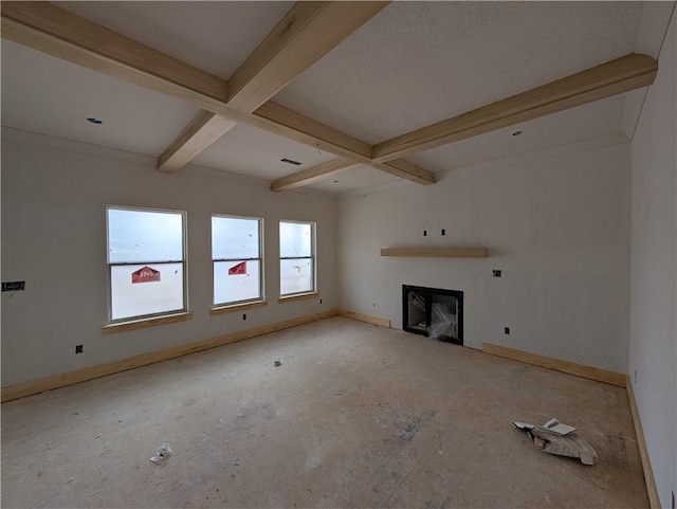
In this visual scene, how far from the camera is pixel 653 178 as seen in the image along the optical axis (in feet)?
6.30

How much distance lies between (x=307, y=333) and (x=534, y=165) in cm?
438

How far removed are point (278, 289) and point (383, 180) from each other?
2875mm

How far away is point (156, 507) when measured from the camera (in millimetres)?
1682

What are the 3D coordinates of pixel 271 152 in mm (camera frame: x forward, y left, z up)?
(3584, 879, 1329)

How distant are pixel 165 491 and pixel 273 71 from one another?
2.80 meters

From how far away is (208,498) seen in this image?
1.74 meters

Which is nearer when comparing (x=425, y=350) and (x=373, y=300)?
(x=425, y=350)

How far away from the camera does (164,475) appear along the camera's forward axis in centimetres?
192

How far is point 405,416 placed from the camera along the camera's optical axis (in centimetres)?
257

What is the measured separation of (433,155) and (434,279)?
6.83 ft

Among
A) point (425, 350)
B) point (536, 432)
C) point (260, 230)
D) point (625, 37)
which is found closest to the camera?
point (625, 37)

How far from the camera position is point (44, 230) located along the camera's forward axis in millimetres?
3082

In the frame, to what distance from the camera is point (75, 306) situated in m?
3.27

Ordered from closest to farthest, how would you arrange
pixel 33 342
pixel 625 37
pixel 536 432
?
1. pixel 625 37
2. pixel 536 432
3. pixel 33 342

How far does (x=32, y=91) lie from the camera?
7.17 feet

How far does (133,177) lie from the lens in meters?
3.67

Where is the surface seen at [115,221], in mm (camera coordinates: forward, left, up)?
(3594, 2923, 430)

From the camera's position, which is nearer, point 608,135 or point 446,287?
point 608,135

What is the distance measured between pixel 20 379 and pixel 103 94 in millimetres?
3108

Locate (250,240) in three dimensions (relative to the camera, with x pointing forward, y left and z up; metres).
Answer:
(4.98, 1.61, 0.25)

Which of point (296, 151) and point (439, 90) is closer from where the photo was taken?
point (439, 90)

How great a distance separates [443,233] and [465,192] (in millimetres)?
737
